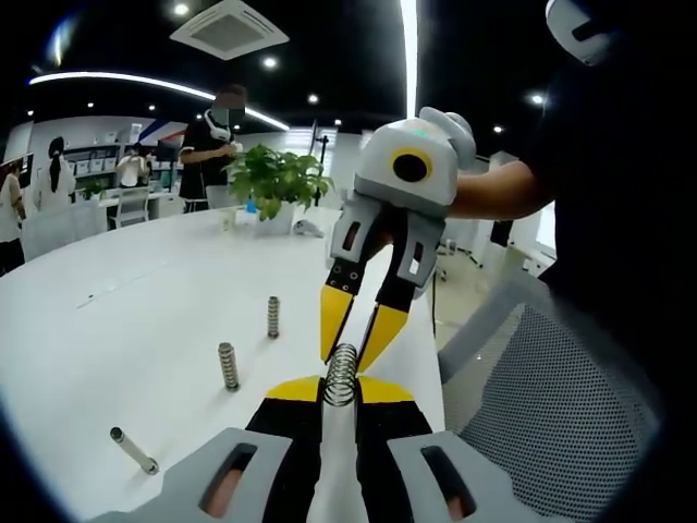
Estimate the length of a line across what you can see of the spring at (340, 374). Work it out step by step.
Physical size ~ 1.6 cm
Opposite edges: (326, 374), (355, 375)
Apparent size = sqrt((355 - 326)**2 + (375 - 374)**2) = 29 px
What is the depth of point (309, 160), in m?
0.766
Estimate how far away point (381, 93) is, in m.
3.206
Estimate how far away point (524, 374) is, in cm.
16.7
